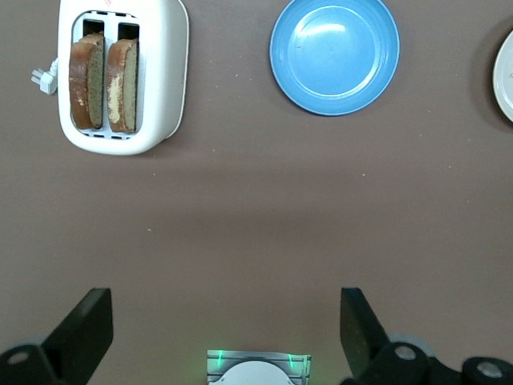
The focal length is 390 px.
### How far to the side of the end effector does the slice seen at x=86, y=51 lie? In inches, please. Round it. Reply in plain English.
I need to move sideways to line up with the slice seen at x=86, y=51, and the move is 7 inches left.

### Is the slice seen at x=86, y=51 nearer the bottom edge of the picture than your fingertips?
No.

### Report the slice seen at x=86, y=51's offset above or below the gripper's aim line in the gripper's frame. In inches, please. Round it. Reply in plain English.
In the gripper's own frame, the vertical correction needed to align with the slice seen at x=86, y=51 is 6 inches up.

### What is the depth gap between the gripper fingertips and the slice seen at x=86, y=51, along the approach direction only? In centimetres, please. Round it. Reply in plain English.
For the fingertips to be even with the slice seen at x=86, y=51, the arm must advance 26 centimetres.

